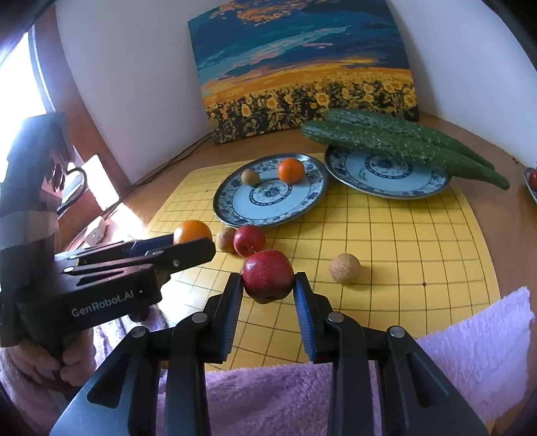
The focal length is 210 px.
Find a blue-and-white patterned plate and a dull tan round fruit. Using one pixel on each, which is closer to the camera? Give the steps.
Blue-and-white patterned plate: at (235, 208), depth ≈ 25.6 cm
Dull tan round fruit: at (227, 239), depth ≈ 19.9 cm
Compare the depths: 19.9 < 25.6
Closer to the camera: dull tan round fruit
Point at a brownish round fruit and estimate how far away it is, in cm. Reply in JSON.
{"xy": [250, 176], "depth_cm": 26.9}
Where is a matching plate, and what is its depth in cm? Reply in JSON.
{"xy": [403, 188], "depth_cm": 19.6}
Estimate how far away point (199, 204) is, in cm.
30.0
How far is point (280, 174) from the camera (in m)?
0.25
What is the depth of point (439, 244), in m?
0.14
